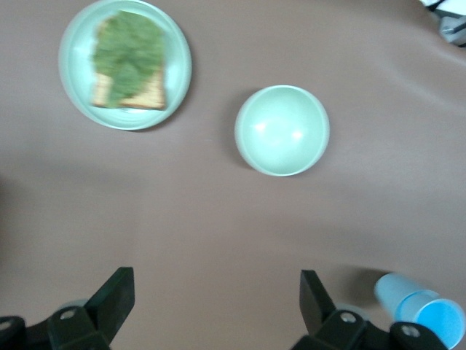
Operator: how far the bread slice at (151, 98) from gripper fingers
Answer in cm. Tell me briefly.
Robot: My estimate: 36.2 cm.
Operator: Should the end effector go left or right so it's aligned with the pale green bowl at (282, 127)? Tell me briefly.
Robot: Right, as far as I can tell.
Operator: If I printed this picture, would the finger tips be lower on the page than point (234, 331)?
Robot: No.
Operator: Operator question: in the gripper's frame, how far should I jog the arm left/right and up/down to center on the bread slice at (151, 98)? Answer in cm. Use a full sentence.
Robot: It's 12.4 cm left and 16.4 cm up in the gripper's frame.
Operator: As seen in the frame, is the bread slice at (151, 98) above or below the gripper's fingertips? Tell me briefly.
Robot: In the frame, the bread slice at (151, 98) is above the gripper's fingertips.
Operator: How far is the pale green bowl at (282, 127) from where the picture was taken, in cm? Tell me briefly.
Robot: Roughly 46.2 cm.
